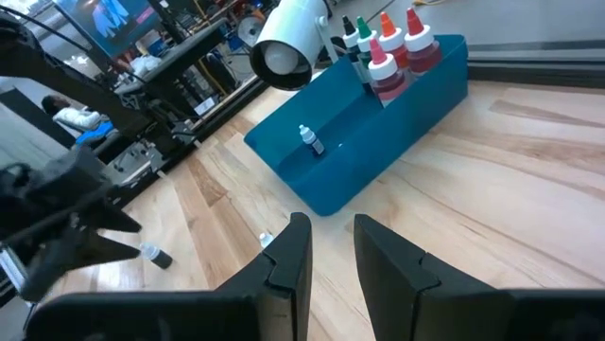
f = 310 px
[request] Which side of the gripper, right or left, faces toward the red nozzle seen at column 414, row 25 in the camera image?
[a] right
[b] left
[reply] [a] right
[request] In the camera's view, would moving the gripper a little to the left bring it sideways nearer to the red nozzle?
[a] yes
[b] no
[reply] [b] no
